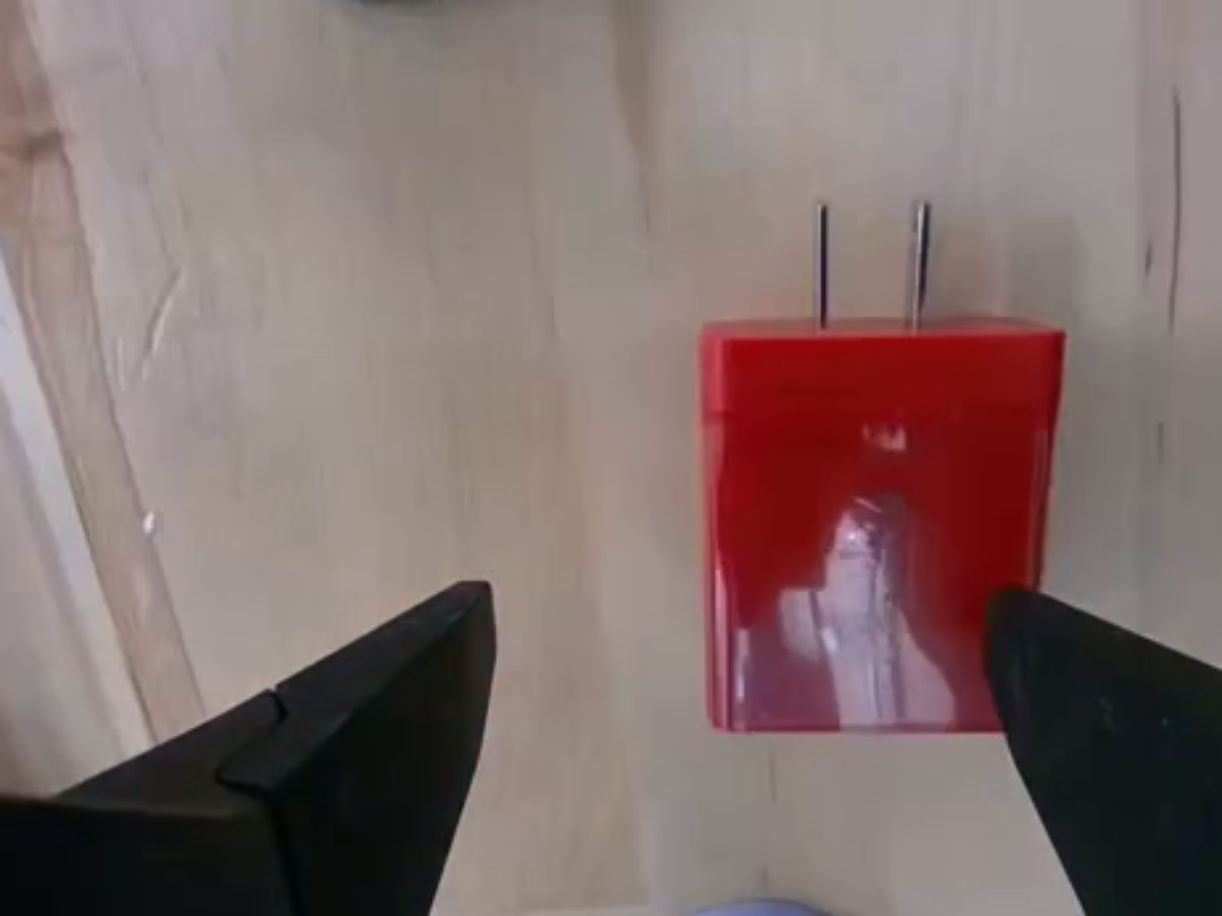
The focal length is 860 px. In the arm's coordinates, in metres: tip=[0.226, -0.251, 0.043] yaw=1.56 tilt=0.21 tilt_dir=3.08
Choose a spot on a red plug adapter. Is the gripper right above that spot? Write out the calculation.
Red plug adapter: pixel (880, 516)
Spot straight below the gripper: (728, 613)
Offset right in the picture ≈ 0.019 m
Offset up in the picture ≈ 0.014 m
Picture right, in the arm's axes = (cos(yaw), sin(yaw)) = (cos(1.56), sin(1.56)) = (0.011, 1.000)
Picture up, in the arm's axes = (-sin(yaw), cos(yaw)) = (-1.000, 0.011)
Move = offset right × picture right + offset up × picture up = 0.019 × (0.011, 1.000) + 0.014 × (-1.000, 0.011) = (-0.014, 0.019) m
Target = tip + move = (0.226, -0.251) + (-0.014, 0.019) = (0.212, -0.232) m
Length of the move = √((-0.014)² + 0.019²) = 0.024 m
Lined up (within 0.02 m)? 0.024 ≥ 0.02, so no
